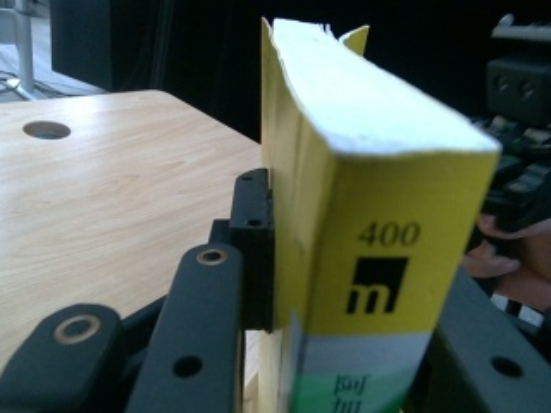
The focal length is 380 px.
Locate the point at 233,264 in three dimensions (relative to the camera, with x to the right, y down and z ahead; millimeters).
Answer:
(-8, 11, 73)

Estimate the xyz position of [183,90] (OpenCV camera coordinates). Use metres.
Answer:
(-0.415, -0.524, 1.677)

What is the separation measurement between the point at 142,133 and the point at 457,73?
0.954 meters

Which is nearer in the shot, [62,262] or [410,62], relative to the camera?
[62,262]

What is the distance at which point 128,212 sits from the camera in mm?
361

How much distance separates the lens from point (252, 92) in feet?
5.004

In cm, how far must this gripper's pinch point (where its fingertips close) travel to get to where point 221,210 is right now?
30.4

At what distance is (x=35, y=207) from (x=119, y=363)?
1.089 feet

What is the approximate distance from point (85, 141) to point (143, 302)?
0.257 meters

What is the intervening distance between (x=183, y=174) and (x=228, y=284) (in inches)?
15.67

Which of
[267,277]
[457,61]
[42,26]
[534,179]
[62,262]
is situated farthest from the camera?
[42,26]

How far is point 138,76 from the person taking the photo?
1775 millimetres

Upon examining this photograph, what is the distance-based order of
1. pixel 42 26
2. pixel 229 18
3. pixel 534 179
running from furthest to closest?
pixel 42 26, pixel 229 18, pixel 534 179

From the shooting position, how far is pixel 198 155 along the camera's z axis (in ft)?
1.631

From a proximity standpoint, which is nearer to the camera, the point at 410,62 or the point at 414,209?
the point at 414,209

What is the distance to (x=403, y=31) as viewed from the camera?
1.116 meters

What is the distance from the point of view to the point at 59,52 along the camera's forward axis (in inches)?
74.00

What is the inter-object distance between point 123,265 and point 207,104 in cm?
144.9

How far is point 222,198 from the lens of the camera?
43.1cm

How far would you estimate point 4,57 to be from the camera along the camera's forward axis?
205.3 centimetres

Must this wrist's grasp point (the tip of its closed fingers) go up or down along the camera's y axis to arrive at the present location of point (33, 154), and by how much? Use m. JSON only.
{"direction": "up", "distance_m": 0.058}

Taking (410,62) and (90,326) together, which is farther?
(410,62)

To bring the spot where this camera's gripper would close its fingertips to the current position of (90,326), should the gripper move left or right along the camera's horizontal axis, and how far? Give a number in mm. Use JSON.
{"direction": "left", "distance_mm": 39}

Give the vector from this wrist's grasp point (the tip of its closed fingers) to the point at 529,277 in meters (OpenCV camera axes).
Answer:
(0.163, 0.046, 0.140)

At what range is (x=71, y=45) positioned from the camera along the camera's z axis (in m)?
1.803

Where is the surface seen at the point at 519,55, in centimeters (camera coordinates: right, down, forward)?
(13.9, -8.6, 21.2)

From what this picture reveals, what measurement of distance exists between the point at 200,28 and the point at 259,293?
5.369 ft
